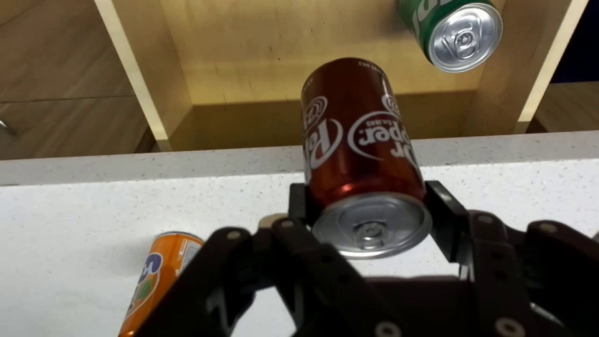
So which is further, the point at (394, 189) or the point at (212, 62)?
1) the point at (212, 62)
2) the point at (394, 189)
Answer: 1) the point at (212, 62)
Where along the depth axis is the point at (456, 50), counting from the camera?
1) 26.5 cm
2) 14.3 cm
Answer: 1) 26.5 cm
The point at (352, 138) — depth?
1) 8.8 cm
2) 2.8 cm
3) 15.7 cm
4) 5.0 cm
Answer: 3) 15.7 cm
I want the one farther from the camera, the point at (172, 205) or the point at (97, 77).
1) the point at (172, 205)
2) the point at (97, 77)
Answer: 2) the point at (97, 77)
